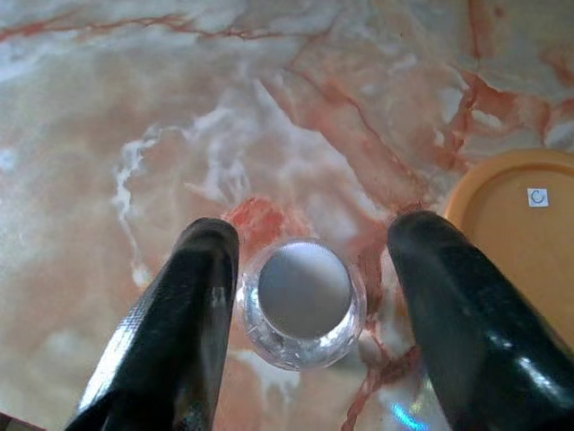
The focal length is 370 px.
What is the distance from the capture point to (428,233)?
0.090m

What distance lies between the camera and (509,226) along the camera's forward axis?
0.668 ft

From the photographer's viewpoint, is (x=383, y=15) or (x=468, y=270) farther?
(x=383, y=15)

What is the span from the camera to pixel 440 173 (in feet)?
0.887

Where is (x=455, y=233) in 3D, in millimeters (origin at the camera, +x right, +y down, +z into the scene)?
(40, 5, 85)

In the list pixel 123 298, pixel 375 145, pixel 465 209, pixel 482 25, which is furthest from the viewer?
pixel 482 25

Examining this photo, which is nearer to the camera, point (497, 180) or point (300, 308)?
point (300, 308)

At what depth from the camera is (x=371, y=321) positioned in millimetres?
237

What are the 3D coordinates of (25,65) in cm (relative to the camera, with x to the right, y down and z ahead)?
(-21.9, -12.4, 29.8)

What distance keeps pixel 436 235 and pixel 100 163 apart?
0.850ft

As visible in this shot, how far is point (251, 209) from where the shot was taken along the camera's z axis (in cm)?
26.0

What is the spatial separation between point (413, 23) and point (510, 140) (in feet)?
0.440

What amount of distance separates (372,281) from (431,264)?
0.172 meters

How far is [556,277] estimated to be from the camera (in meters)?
0.195

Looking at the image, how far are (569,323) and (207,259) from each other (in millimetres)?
204

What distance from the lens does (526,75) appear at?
0.301 m

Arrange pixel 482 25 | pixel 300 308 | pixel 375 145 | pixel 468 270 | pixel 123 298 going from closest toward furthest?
1. pixel 468 270
2. pixel 300 308
3. pixel 123 298
4. pixel 375 145
5. pixel 482 25

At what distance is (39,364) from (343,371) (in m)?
0.194

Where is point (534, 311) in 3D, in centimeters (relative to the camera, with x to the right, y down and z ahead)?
(4.4, 1.7, 6.3)

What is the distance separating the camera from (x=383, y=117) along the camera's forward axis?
0.286 m

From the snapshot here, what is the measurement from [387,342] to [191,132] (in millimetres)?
209

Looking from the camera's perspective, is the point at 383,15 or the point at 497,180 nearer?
the point at 497,180

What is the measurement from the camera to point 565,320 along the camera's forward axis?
0.187 meters
